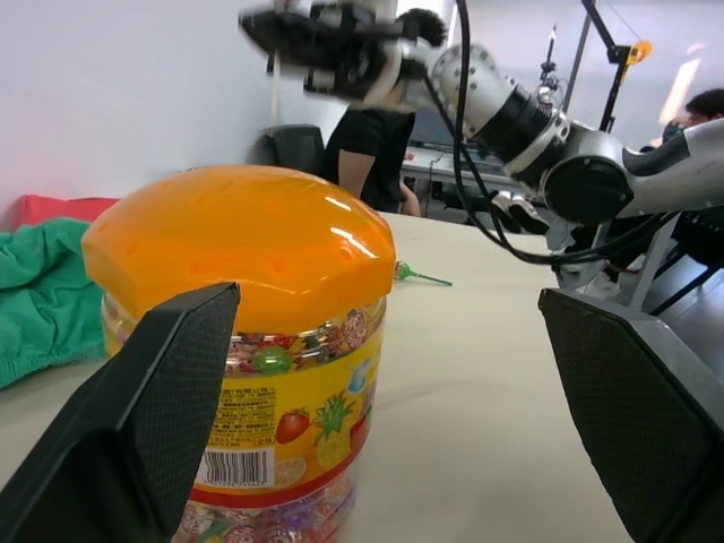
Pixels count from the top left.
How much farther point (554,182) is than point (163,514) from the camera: 28 cm.
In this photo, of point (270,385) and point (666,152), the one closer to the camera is point (270,385).
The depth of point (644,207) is 35 cm.
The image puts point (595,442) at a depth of 8 cm.
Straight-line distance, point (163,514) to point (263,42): 27 cm.
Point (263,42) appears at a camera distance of 27 cm.
